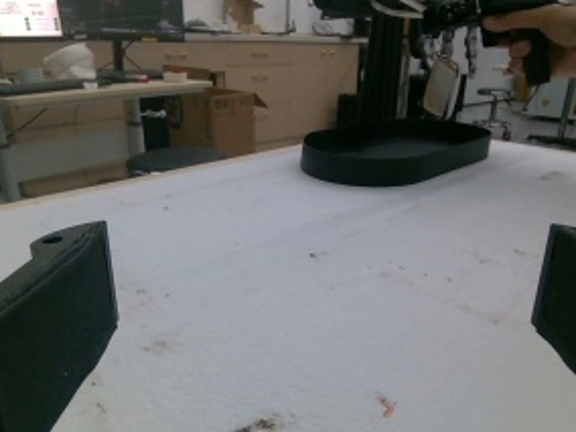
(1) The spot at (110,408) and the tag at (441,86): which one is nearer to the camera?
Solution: The spot at (110,408) is the nearer one.
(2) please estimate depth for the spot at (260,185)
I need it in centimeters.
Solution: About 45.4 centimeters.
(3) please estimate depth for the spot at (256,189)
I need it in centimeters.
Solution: About 44.0 centimeters.
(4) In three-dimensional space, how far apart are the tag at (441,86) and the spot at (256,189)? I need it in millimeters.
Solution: That's roughly 246 millimeters.
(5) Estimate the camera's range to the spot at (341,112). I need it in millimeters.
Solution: It's about 3378 millimeters away.
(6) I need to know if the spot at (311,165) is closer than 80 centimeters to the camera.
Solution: yep
